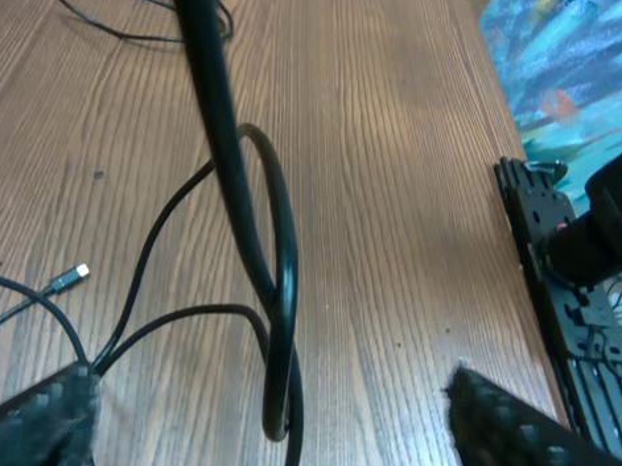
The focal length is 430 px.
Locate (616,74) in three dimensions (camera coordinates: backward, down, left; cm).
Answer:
(-94.3, -33.3, -63.8)

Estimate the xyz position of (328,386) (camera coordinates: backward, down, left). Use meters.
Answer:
(-0.358, 0.127, -0.014)

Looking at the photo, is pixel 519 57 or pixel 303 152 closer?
pixel 303 152

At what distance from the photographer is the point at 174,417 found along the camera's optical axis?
12.32 inches

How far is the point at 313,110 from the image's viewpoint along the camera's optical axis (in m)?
0.527

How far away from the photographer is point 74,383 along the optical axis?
81 millimetres

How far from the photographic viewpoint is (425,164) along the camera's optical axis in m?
0.531

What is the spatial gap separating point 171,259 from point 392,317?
21.1 centimetres

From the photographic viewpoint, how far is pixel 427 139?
21.92 inches

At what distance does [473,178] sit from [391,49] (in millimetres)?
241

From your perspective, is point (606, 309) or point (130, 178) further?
point (606, 309)

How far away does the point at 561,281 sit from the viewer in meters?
0.444

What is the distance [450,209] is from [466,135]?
13.6 centimetres

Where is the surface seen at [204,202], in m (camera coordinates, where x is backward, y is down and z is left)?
(-0.417, -0.030, 0.106)

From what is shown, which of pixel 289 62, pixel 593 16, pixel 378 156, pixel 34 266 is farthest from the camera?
pixel 593 16

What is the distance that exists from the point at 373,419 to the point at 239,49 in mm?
460

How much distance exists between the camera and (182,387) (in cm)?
32.5

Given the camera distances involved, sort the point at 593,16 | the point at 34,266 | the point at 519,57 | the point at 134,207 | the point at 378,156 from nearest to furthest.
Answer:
the point at 34,266 < the point at 134,207 < the point at 378,156 < the point at 593,16 < the point at 519,57

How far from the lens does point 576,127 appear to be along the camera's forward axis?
107.2 centimetres

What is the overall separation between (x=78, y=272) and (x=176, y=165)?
14.5 centimetres

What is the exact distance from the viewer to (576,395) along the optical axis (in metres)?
0.401

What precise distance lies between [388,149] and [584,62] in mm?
661

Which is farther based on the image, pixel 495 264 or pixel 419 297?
pixel 495 264
